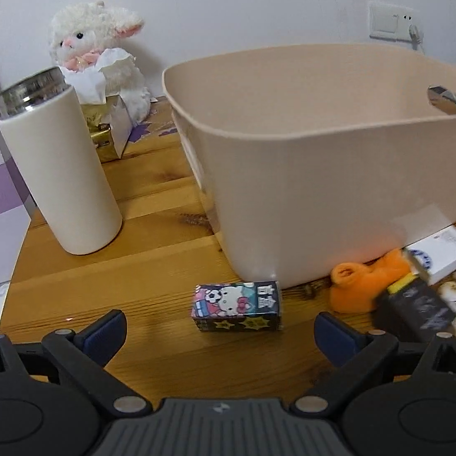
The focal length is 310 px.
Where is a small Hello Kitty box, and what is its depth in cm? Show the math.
Pixel: (236, 306)
Edges: (192, 307), (279, 306)
Size in pixels = sqrt((279 - 192)**2 + (307 - 306)**2) = 87 px
Actual size ~ 5.0 cm
Distance = focal length * actual size / size in pixels = 310 * 5.0 / 87 = 17.8 cm
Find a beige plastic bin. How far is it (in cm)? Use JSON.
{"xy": [346, 143], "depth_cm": 11.8}
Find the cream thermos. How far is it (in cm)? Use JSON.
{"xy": [59, 169], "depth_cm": 19.5}
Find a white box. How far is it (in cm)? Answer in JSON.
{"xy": [440, 253], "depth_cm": 18.6}
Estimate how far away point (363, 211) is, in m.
0.154
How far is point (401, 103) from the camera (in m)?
0.308
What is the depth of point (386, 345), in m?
0.084
